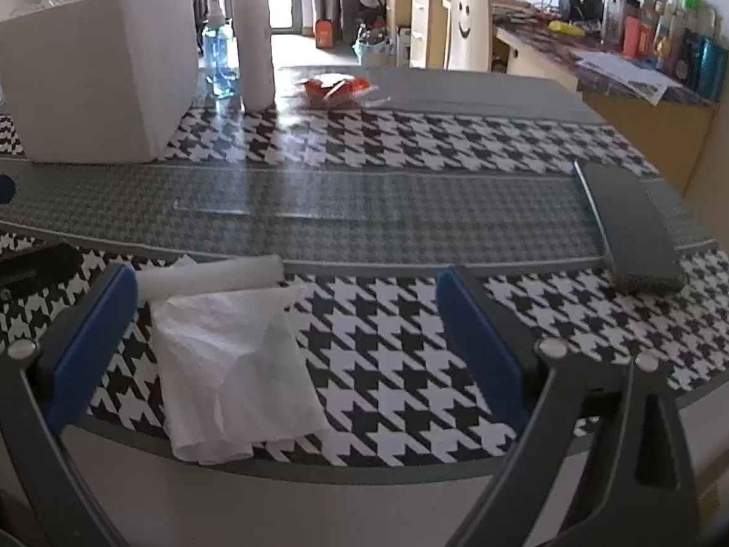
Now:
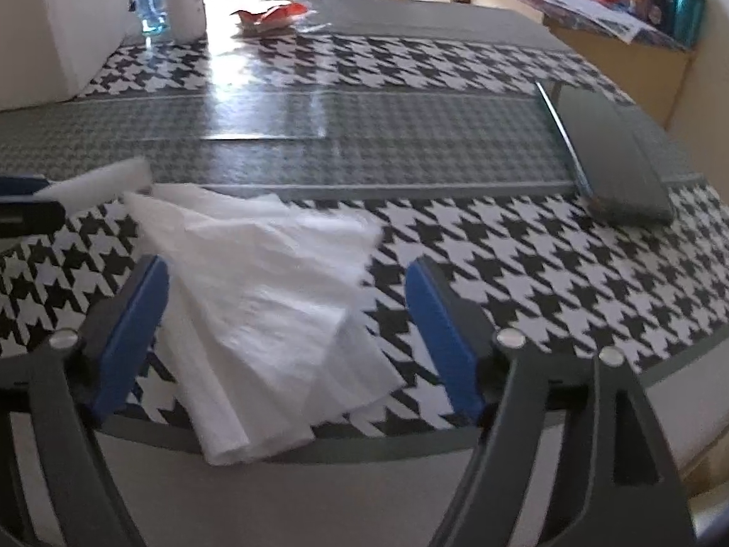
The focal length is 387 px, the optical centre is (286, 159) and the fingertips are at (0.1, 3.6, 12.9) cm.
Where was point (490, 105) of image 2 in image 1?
[534, 186]
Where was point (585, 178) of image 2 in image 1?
[611, 252]
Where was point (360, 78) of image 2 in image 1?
[423, 160]
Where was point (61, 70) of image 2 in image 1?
[145, 135]
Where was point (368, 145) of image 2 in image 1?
[436, 227]
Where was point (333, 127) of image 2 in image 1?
[405, 210]
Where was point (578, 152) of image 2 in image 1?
[606, 228]
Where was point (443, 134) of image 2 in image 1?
[497, 217]
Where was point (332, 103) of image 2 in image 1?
[402, 186]
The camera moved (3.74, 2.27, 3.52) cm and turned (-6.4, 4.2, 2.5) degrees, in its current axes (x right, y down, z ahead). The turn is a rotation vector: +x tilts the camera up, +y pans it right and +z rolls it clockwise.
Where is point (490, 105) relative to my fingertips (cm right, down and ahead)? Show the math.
Match in image 1: (534, 186)
Lens distortion: too large to triangulate
Depth: about 25.9 cm
Right of the camera: about 15.3 cm
Down from the camera: about -4.1 cm
Offset = (right, down, depth) - fingertips = (15.3, -4.1, 25.9) - (0.1, 3.6, 12.9) = (15.2, -7.7, 13.0) cm
Between the fingers? no
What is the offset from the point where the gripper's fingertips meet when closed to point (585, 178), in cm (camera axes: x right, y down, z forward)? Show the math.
Match in image 1: (611, 252)
Lens distortion: too large to triangulate
Depth: about 17.3 cm
Right of the camera: about 17.2 cm
Down from the camera: about 1.1 cm
Offset = (right, down, depth) - fingertips = (17.2, 1.1, 17.3) - (0.1, 3.6, 12.9) = (17.1, -2.5, 4.4) cm
Between the fingers? no
